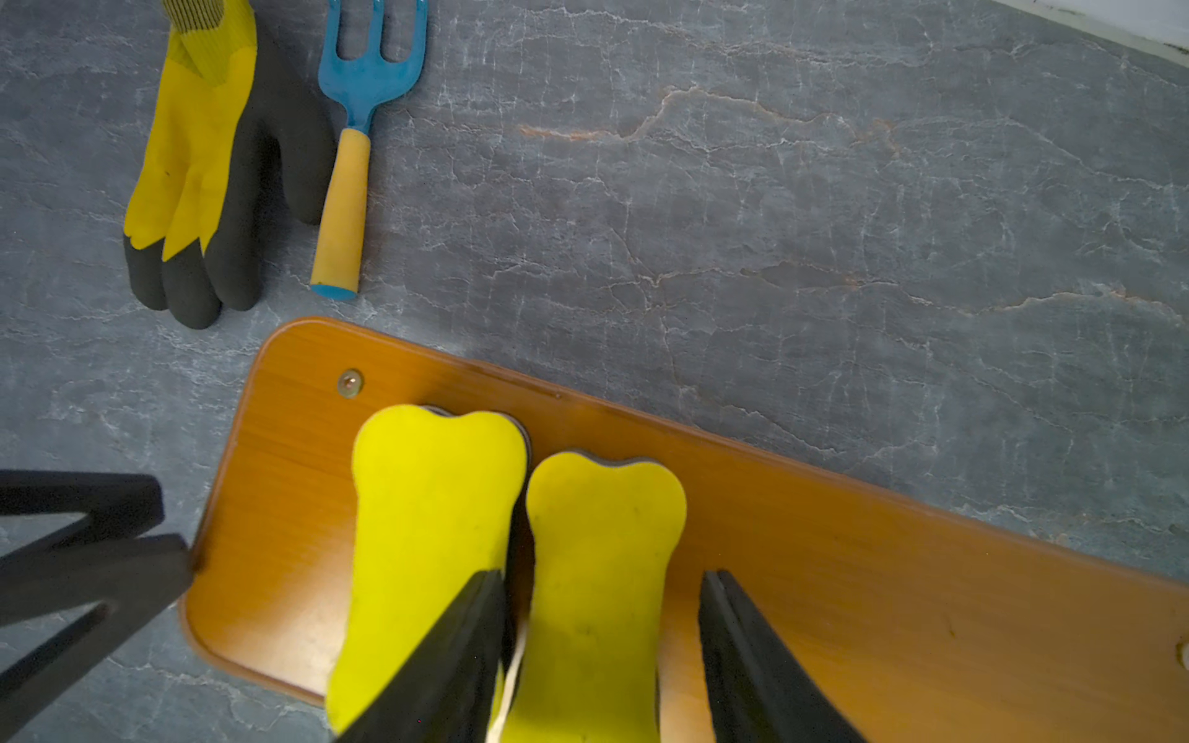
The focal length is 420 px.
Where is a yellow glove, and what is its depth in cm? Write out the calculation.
Location: (233, 99)
Opposite edges: (146, 151), (327, 182)
Apparent size = √((327 − 146)² + (182 − 151)²) = 184 px
Actual size ≈ 12.2 cm
Distance = focal length × actual size / apparent size = 420 × 12.2 / 184 = 27.8 cm
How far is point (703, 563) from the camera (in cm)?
11.3
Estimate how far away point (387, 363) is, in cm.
12.2
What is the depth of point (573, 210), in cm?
27.4
